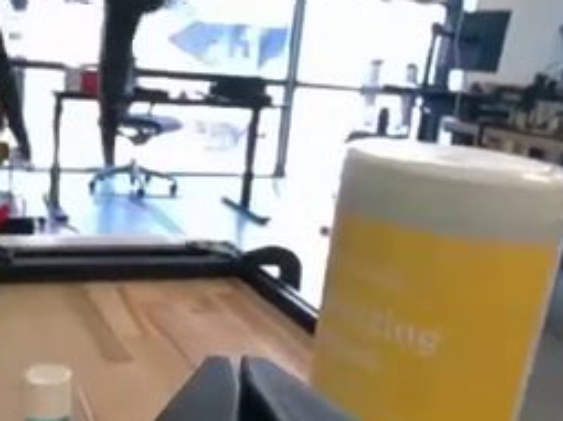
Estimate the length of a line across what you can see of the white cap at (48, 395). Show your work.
True span ≈ 2.6 cm
Edge pixels: (48, 364), (48, 419)
Apparent span = 419 - 364 = 55 px
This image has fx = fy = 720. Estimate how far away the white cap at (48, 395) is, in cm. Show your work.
Depth = focal length * true span / apparent span = 720 * 2.6 / 55 = 34.0 cm
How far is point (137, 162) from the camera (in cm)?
472.9
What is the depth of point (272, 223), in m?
4.189
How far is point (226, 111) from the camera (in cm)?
471.4
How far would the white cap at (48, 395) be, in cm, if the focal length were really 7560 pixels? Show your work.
Depth = focal length * true span / apparent span = 7560 * 2.6 / 55 = 357.4 cm
